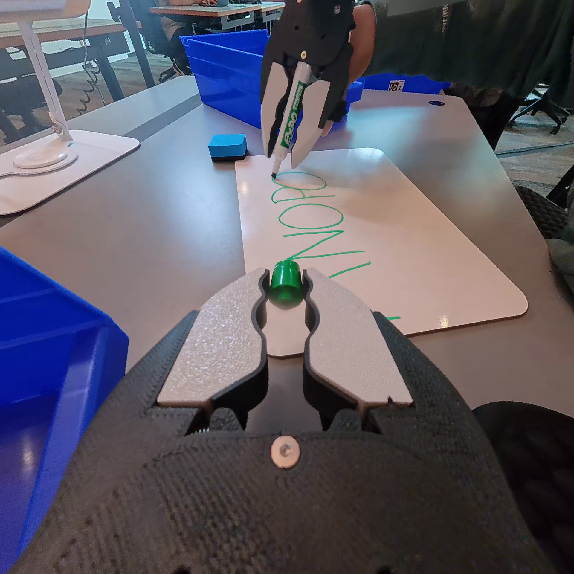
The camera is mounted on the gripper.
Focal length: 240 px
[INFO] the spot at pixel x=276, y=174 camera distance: 31.9 cm.
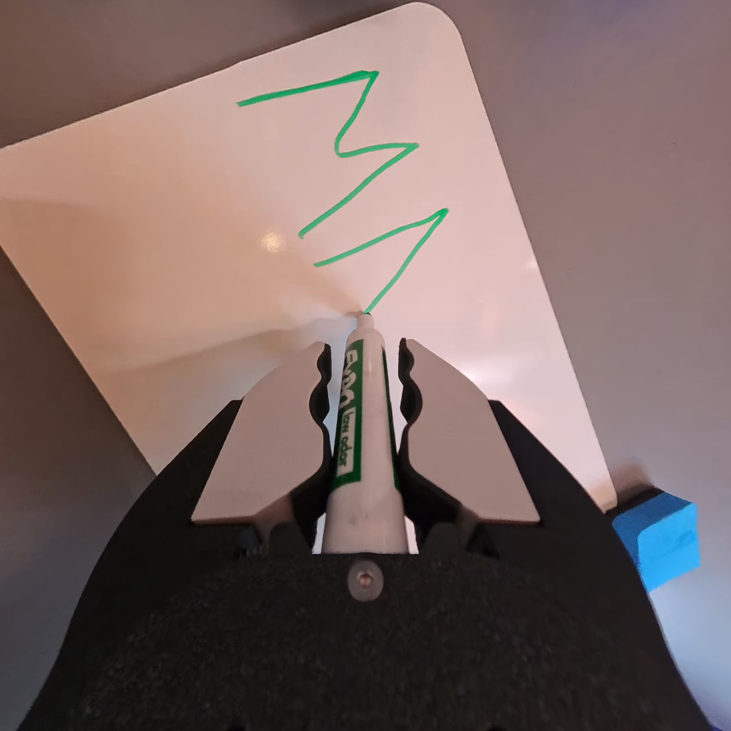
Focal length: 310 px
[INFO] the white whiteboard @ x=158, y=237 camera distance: 13.9 cm.
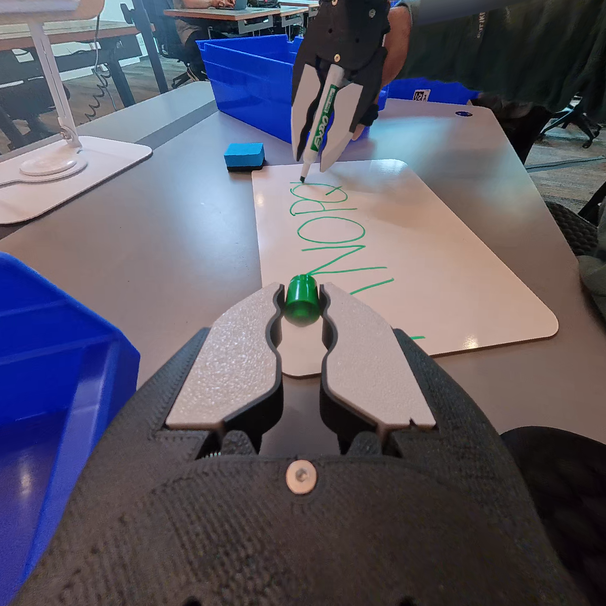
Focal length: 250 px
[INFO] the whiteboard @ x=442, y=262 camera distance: 24.5 cm.
